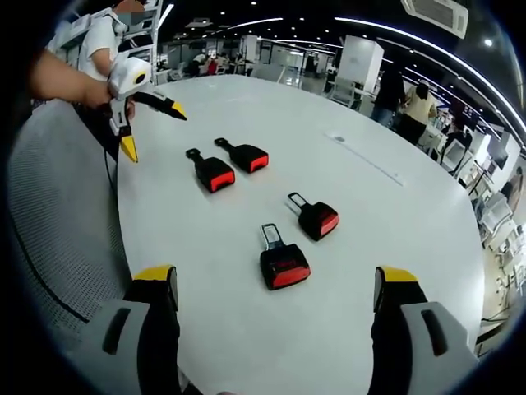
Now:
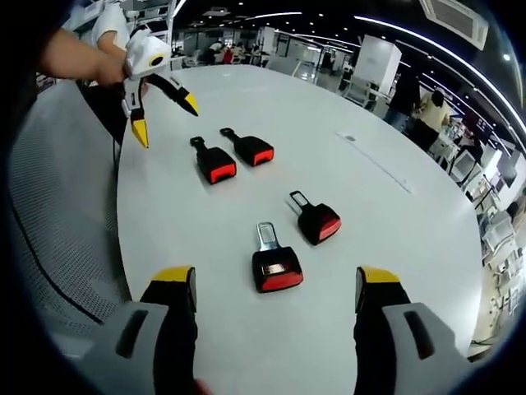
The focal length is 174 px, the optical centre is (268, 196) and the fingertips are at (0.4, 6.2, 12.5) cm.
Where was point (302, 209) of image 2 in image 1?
[301, 209]
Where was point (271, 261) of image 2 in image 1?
[279, 258]
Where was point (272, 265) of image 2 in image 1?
[280, 262]
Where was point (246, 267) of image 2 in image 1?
[255, 267]
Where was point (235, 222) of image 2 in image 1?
[238, 226]
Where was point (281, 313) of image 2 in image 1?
[292, 307]
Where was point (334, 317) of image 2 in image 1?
[345, 308]
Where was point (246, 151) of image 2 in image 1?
[242, 159]
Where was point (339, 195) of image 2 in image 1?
[333, 194]
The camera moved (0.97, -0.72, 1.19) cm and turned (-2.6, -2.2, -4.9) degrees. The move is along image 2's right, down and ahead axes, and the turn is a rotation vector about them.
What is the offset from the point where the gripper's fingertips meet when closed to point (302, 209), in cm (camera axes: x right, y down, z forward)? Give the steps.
In image 1: (301, 209)
Lens distortion: small
Without the rotation = (301, 209) rotated by (2.6, 2.2, 4.9) degrees = (307, 204)
Disparity in x = 307 - 302 = 5 px, too small to triangulate
Depth by eye: about 25.5 cm
Right of the camera = (x - centre x) * depth / focal length = (302 - 268) * 25.5 / 174 = 5.0 cm
Down from the camera = (y - centre y) * depth / focal length = (209 - 196) * 25.5 / 174 = 1.9 cm
Offset = (right, down, depth) - fingertips = (5.0, 1.9, 25.5) - (0.4, 6.2, 12.5) = (4.6, -4.3, 13.0) cm
Would closing now pinch that exact spot? no
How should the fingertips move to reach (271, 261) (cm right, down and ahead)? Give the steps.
In image 1: (279, 258)
Lens distortion: small
Without the rotation = (279, 258) rotated by (2.6, 2.2, 4.9) degrees = (281, 250)
Disparity in y = 250 - 261 = -11 px
Pixels from centre = 250 - 196 = 54 px
Depth = (focal length * move down - pixels from centre * move ahead) / disparity = (174 * (-0.72) - 54 * 1.19) / (-11) = (-125.28 - 64.26) / (-11) = -189.54 / (-11) = 17.2 cm
Right of the camera: about 0.3 cm
Down from the camera: about 6.7 cm
Offset = (right, down, depth) - fingertips = (0.3, 6.7, 17.2) - (0.4, 6.2, 12.5) = (-0.1, 0.5, 4.7) cm
Would closing now pinch that exact spot? no
